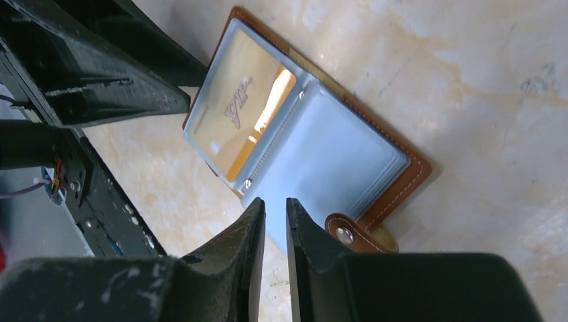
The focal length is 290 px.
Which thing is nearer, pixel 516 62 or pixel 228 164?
pixel 516 62

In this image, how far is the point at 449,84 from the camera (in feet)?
0.42

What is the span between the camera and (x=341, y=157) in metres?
0.15

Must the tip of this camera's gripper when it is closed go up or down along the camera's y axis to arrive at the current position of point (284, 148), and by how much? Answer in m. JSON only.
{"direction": "up", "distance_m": 0.029}

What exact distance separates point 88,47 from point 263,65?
96 mm

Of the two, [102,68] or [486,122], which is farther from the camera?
[102,68]

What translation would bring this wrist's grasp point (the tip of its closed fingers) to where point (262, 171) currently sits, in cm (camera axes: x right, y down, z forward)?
(-1.0, -1.5, 3.5)

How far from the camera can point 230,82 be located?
0.19 m

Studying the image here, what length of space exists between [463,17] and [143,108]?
18.0 centimetres

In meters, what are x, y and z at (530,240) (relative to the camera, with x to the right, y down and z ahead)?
(0.102, 0.032, 0.119)

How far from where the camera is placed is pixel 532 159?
0.378 ft

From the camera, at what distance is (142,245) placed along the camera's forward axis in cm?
30.5

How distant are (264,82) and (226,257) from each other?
12.1 centimetres

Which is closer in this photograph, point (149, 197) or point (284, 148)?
point (284, 148)

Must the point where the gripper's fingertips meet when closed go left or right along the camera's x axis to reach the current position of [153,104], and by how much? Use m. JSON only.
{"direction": "left", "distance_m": 0.079}

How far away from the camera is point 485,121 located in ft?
0.40

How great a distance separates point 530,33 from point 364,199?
9.5cm

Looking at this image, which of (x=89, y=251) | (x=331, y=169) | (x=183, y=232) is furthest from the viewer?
(x=89, y=251)

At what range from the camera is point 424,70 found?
133 mm

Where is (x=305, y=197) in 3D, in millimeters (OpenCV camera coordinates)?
(12, 20, 167)

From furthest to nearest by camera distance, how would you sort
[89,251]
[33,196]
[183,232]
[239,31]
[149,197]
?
[33,196]
[89,251]
[149,197]
[183,232]
[239,31]

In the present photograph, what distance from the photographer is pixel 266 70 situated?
17.1 cm

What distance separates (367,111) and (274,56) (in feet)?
0.21

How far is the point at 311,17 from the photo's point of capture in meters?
0.16

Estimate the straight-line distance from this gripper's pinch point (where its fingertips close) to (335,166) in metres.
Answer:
0.04

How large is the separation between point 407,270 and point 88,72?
20.2 cm

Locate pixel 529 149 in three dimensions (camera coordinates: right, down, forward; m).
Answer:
(0.099, -0.005, 0.115)
